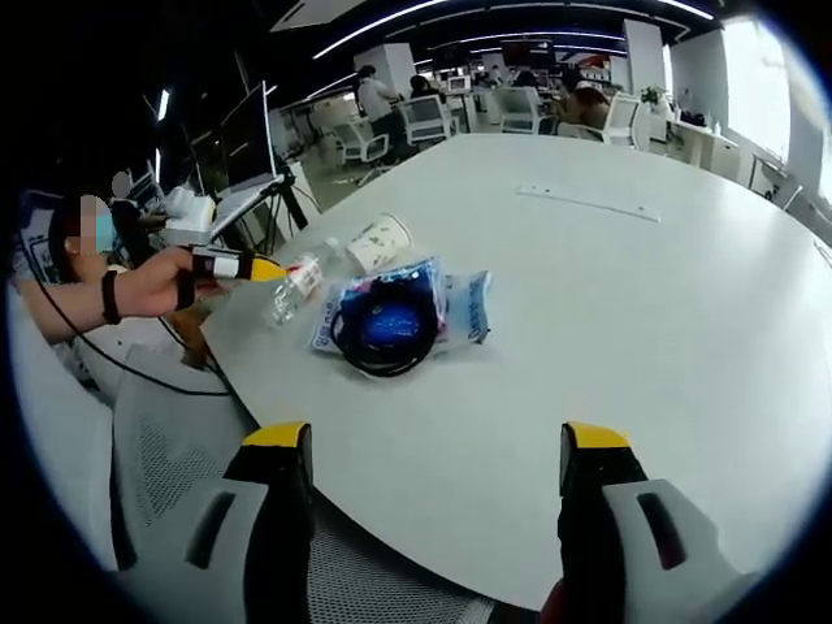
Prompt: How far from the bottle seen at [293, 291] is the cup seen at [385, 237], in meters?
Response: They're about 0.153 m apart.

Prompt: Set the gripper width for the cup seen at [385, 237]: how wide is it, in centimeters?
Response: Close to 5.6 cm.

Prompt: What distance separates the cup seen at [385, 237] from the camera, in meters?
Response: I'd say 0.369 m.

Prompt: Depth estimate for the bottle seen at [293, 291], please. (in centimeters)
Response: Somewhere near 35.9 cm.

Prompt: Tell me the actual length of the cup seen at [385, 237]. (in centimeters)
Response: It measures roughly 8.4 cm.

